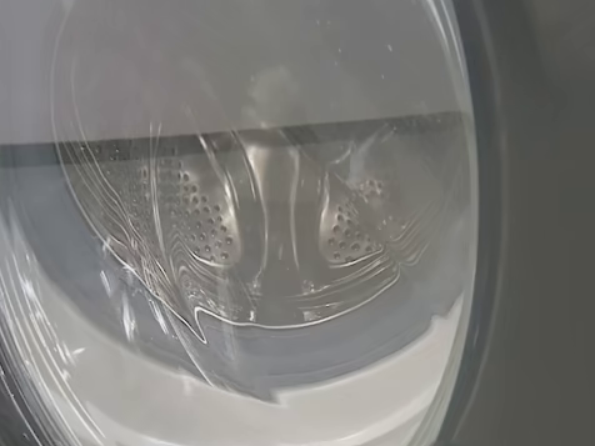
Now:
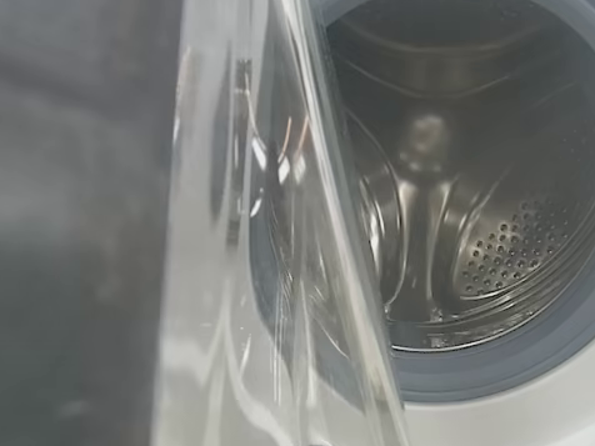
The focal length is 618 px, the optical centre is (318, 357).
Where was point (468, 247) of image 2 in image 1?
[330, 213]
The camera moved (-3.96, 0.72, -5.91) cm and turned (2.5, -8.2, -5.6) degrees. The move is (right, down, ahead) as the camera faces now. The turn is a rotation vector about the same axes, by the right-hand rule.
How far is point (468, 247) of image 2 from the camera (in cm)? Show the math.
In image 1: (330, 213)
Lens distortion: small
Without the rotation = (330, 213) rotated by (-2.5, 8.2, 5.6) degrees = (432, 245)
Disparity in x = 432 − 468 = -36 px
Pixels from centre = 432 − 318 = 114 px
Depth = (focal length × move right − pixels from centre × move ahead) / disparity = (618 × (-3.96) − 114 × (-5.91)) / (-36) = (-2447.28 − (-673.74)) / (-36) = -1773.54 / (-36) = 49.3 cm
